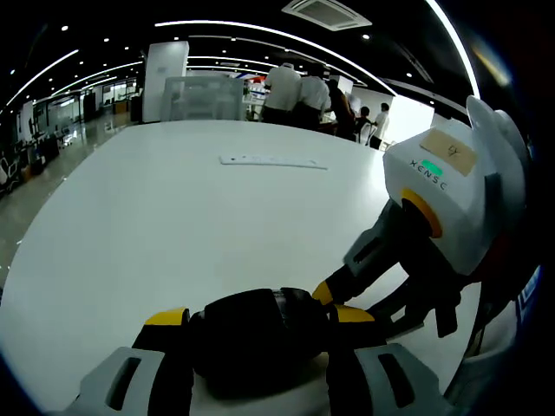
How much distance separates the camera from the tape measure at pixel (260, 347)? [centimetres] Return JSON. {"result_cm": 6.5}
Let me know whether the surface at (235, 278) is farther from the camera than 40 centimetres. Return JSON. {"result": false}
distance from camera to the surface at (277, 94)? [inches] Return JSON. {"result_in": 85.2}
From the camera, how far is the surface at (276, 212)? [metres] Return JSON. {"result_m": 0.283}
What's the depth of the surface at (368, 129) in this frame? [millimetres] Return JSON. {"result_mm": 3301}
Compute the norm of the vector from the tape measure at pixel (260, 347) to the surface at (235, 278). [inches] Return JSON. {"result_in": 4.7}
